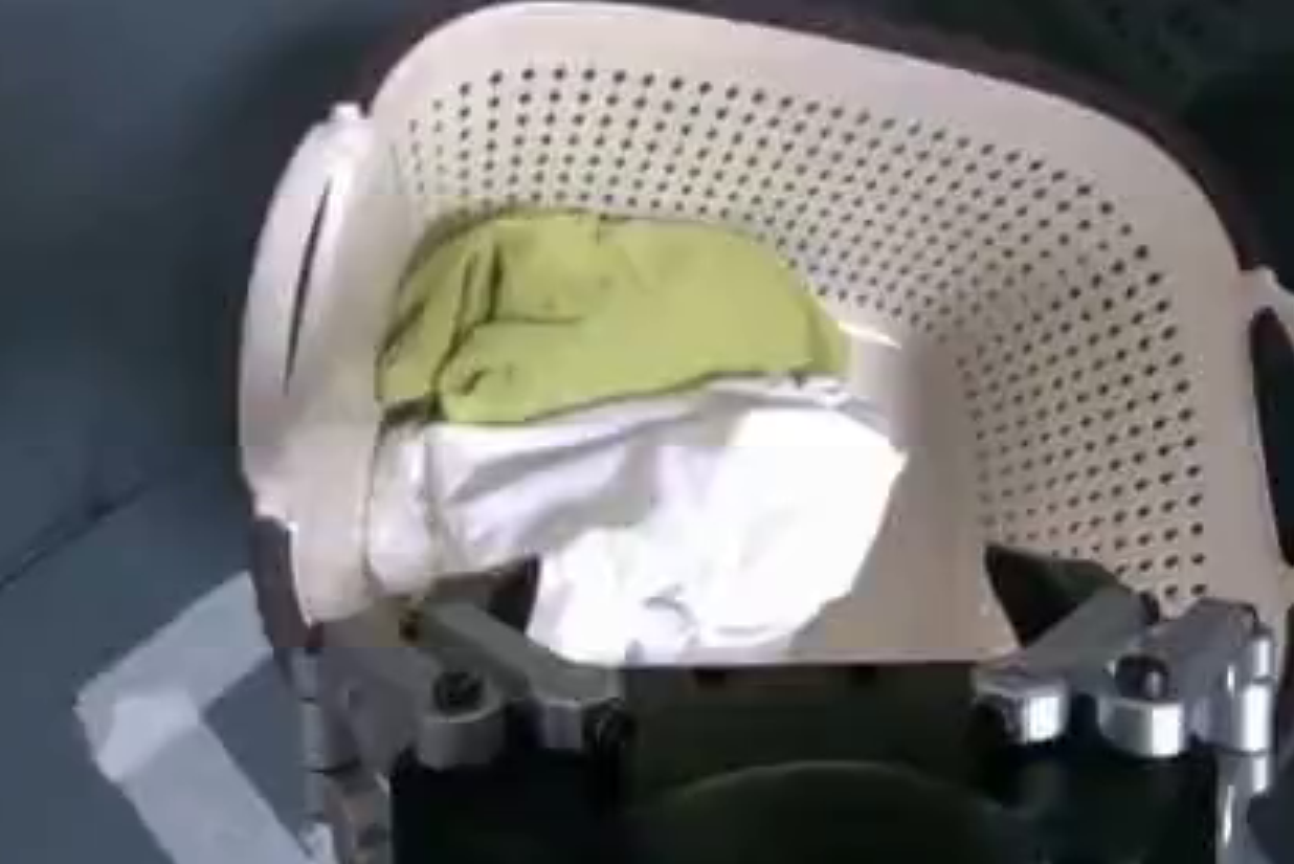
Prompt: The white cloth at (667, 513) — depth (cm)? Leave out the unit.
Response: 40.8

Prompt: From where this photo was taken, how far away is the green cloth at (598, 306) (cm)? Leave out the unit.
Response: 45.7

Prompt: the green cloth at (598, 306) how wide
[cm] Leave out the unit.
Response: 8.7

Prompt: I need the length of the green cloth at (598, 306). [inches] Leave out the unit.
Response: 8.2

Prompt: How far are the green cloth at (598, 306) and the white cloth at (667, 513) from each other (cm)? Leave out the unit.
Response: 10.2

